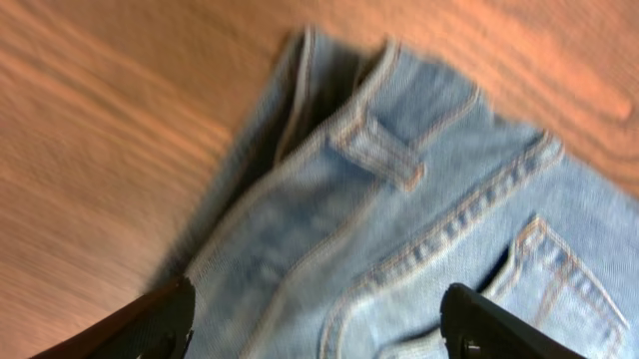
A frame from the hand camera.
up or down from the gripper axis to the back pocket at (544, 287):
down
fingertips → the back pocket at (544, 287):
4.8in
